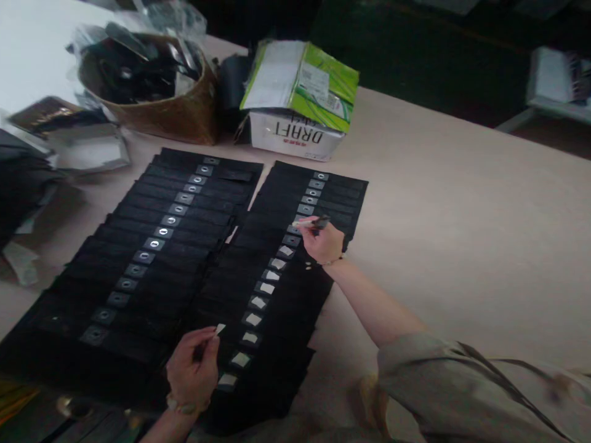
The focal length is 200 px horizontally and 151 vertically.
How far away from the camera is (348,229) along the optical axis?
504 mm

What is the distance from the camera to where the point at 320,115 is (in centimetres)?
40.6

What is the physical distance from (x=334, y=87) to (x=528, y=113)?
62.56 inches

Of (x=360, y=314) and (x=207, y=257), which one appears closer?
(x=360, y=314)

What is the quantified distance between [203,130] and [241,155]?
0.113m

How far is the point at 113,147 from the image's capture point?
1.423ft

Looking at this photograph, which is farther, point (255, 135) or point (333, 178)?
point (333, 178)

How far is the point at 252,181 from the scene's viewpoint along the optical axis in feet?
1.654

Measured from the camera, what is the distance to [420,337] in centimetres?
28.4

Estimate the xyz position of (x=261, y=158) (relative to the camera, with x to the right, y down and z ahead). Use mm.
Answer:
(-92, -228, 530)

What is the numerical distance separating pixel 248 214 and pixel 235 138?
27.1 cm

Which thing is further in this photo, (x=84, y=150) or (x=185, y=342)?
(x=84, y=150)

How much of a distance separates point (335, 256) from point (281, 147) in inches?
15.21

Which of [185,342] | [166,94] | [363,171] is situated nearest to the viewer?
[185,342]

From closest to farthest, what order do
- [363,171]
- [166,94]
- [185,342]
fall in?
[185,342]
[166,94]
[363,171]

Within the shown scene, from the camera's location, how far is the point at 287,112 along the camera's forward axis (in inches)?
15.65

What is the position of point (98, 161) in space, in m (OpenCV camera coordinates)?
(-0.443, -0.181, 0.422)

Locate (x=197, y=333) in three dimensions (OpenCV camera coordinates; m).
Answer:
(-0.166, 0.250, 0.322)

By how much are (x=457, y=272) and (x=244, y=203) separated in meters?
0.584

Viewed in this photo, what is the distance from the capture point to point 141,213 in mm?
441

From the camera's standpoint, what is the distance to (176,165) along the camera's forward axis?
0.489m

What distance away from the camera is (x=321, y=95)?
1.410 feet

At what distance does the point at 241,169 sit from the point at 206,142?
13.6cm
